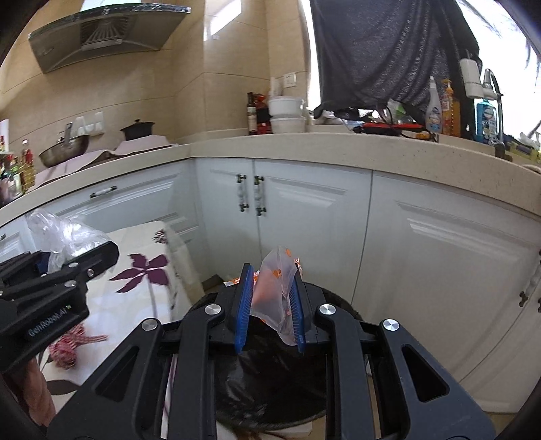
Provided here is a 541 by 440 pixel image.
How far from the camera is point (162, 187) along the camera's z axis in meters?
0.77

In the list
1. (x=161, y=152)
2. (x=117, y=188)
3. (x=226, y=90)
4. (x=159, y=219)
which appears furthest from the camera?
(x=226, y=90)

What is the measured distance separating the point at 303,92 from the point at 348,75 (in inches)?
10.33

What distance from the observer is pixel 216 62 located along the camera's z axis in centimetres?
81.2

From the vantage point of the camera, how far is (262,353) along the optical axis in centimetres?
34.1

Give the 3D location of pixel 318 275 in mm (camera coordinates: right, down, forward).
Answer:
(126, 151, 535)

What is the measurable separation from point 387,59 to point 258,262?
108.1cm

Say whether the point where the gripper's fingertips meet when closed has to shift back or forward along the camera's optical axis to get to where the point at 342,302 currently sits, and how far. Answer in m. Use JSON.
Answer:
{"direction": "forward", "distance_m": 0.166}

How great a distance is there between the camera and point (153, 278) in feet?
0.87

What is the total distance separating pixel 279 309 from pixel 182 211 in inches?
33.91

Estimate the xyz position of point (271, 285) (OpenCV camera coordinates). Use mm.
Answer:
(0, 36, 107)

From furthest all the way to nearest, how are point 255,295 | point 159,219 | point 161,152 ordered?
point 159,219
point 161,152
point 255,295

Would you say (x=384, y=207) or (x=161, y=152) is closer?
(x=384, y=207)

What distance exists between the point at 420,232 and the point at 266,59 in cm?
124.7

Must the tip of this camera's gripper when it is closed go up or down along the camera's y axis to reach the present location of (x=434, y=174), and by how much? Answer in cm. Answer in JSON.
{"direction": "up", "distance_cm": 10.4}

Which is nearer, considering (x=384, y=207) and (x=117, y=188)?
(x=384, y=207)

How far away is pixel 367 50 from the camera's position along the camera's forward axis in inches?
27.34

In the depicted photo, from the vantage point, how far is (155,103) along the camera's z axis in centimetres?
106.0

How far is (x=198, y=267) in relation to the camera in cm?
100.0

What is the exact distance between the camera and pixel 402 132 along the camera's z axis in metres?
0.54

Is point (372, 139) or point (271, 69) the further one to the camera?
point (271, 69)

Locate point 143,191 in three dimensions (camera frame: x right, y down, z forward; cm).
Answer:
(-51.0, -10.8, 71.3)

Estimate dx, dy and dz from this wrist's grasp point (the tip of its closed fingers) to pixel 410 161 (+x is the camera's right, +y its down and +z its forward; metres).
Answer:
(0.219, -0.127, 0.139)

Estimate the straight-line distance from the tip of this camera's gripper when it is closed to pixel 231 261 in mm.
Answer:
775

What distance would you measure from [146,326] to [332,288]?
519mm

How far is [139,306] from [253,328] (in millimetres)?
221

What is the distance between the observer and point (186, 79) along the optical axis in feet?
3.03
